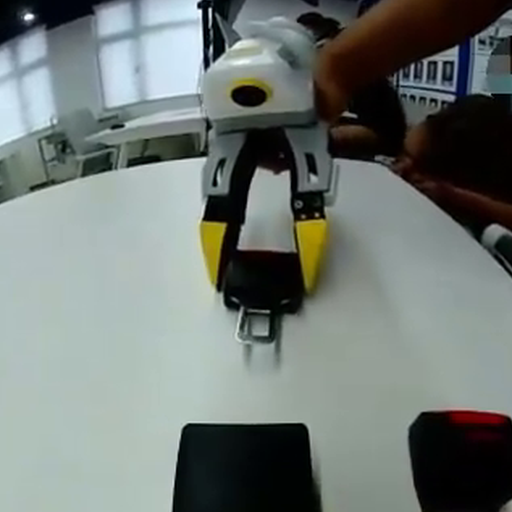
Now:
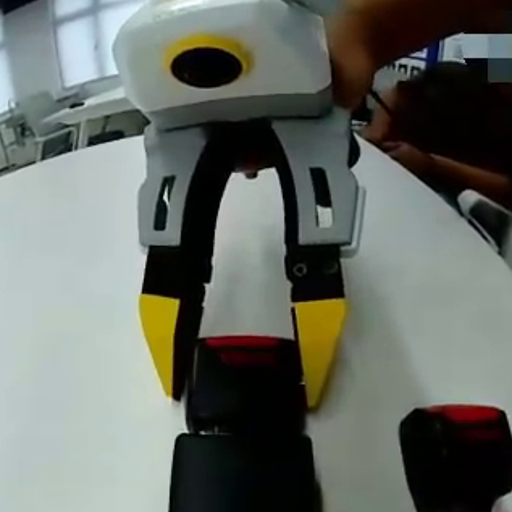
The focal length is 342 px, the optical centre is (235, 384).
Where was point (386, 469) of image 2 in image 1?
[395, 472]
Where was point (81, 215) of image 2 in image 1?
[120, 229]
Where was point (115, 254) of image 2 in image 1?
[150, 265]
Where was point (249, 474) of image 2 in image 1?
[260, 454]
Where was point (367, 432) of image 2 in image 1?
[378, 436]
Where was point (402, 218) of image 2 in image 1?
[424, 246]
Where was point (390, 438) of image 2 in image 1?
[397, 441]
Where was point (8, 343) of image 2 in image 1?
[43, 337]
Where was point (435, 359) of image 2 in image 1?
[448, 374]
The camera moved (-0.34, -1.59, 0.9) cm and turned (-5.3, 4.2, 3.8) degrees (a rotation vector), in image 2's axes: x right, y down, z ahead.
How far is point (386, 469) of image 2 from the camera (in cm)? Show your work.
Same point in image 1: (395, 472)
Lens distortion: too large to triangulate
Depth ≈ 13.9 cm
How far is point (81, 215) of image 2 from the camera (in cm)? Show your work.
Same point in image 1: (120, 229)
Lens distortion: too large to triangulate
Depth ≈ 29.3 cm
